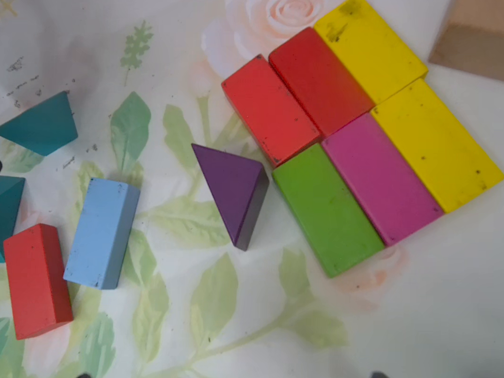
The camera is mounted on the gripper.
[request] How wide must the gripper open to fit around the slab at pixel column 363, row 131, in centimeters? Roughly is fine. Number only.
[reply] 3
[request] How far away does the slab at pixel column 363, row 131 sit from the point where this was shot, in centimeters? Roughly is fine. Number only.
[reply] 16
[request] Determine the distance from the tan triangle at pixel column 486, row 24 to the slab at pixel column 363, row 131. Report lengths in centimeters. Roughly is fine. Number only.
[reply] 7
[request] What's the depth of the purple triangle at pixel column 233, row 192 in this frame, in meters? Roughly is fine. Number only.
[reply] 0.16
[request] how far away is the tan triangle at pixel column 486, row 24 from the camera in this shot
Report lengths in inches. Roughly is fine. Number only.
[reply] 6
